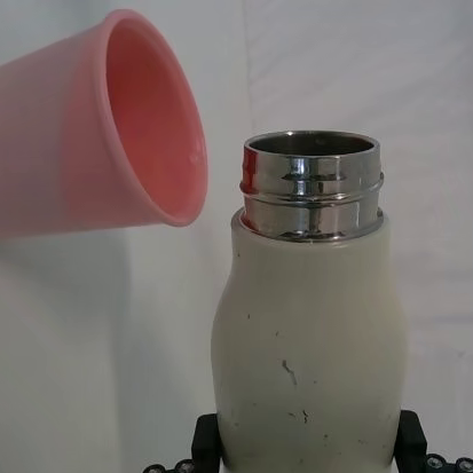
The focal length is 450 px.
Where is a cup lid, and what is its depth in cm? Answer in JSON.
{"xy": [70, 143], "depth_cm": 12.2}
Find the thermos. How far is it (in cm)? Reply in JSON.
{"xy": [307, 367], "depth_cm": 12.5}
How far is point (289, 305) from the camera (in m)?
0.120
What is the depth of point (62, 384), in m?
0.199
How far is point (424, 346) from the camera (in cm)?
48.5
